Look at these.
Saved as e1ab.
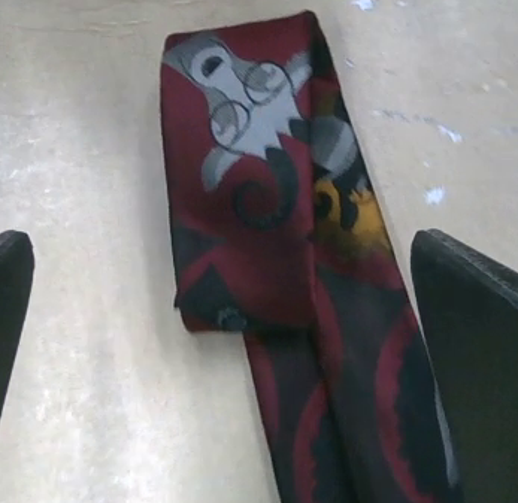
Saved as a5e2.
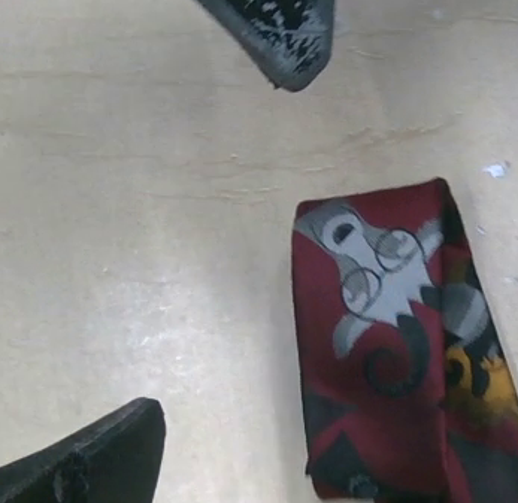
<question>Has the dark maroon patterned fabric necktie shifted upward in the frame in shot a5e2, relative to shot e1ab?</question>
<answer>no</answer>
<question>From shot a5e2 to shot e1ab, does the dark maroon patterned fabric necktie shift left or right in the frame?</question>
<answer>left</answer>
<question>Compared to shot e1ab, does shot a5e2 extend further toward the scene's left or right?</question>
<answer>left</answer>
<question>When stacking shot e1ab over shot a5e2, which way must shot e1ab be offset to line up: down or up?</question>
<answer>down</answer>
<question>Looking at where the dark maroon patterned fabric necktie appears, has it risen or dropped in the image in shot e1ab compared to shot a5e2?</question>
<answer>risen</answer>
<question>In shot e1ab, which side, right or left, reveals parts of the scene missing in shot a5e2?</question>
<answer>right</answer>
